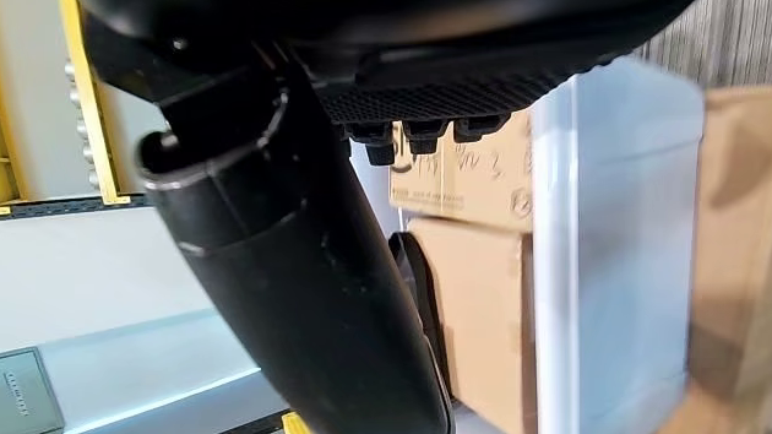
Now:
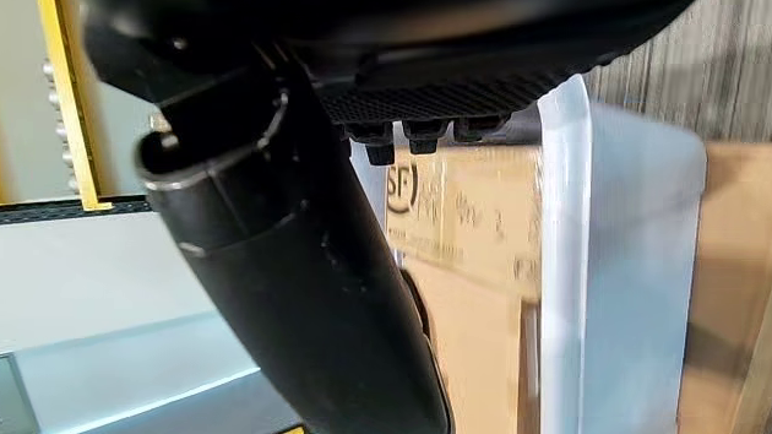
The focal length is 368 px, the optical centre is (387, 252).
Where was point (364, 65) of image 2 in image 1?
on the gripper
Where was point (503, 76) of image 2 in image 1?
on the gripper
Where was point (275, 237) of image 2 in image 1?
on the gripper
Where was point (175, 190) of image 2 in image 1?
on the gripper
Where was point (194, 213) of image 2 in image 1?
on the gripper
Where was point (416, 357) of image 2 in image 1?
on the gripper
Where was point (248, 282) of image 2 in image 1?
on the gripper
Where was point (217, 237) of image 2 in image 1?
on the gripper
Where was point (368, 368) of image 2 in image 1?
on the gripper
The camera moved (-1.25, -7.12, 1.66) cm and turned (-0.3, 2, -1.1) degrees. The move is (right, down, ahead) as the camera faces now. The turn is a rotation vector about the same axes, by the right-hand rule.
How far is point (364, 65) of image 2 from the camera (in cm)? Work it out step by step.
Same point in image 1: it moves with the camera, so can't triangulate
Estimated depth ≈ 6.1 cm
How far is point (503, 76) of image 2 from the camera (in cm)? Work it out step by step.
Same point in image 1: it moves with the camera, so can't triangulate
Estimated depth ≈ 6.8 cm
